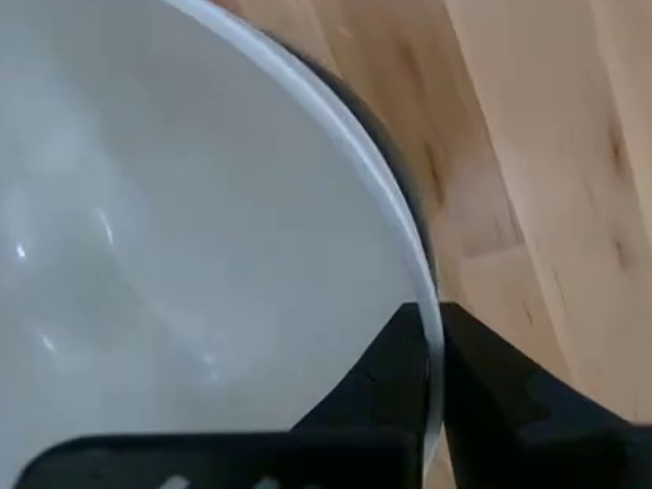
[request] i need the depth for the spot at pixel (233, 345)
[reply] 16.0 cm
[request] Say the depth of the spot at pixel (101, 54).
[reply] 12.7 cm
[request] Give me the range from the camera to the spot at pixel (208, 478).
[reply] 3.7 cm
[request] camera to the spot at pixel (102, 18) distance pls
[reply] 11.7 cm
